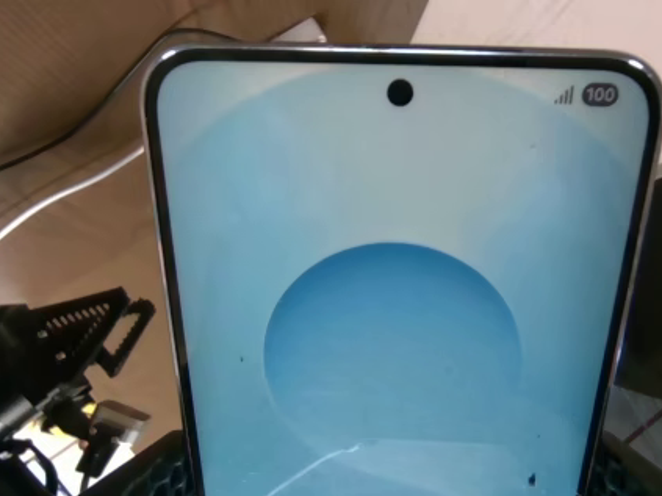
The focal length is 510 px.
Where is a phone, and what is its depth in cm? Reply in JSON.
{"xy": [401, 186], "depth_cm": 7.2}
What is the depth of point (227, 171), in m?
0.07
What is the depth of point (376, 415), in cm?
8.5
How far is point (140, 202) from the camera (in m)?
0.75
